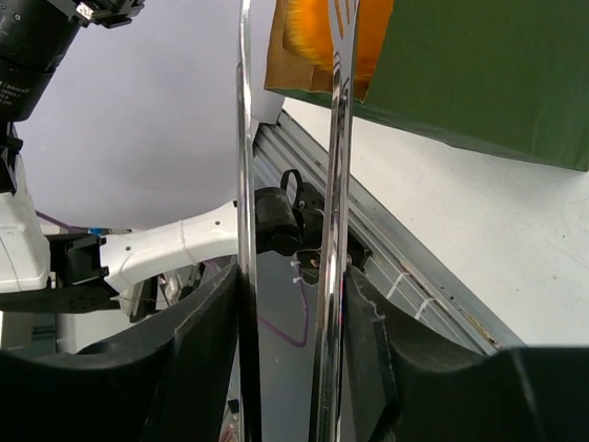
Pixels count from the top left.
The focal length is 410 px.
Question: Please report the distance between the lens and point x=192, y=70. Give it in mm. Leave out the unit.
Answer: 721

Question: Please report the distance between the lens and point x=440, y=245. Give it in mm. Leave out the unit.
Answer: 475

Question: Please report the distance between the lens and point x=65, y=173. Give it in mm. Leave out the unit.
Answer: 734

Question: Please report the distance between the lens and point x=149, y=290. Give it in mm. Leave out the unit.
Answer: 1554

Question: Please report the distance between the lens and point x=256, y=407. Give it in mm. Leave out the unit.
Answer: 124

